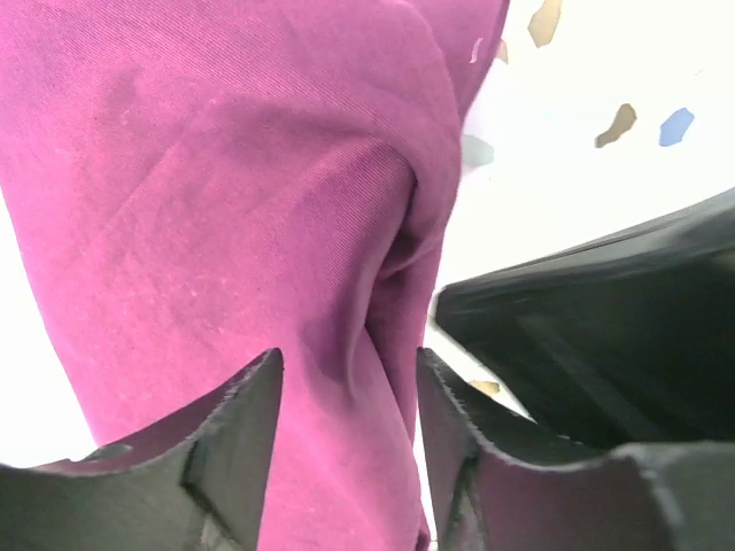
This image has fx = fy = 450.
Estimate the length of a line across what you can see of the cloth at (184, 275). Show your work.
Actual size ~ 17.1 cm
Edge pixels: (28, 275), (435, 275)
Size in pixels = 435 - 28 = 407 px
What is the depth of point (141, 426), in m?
0.214
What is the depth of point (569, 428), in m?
0.104
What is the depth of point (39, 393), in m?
0.342
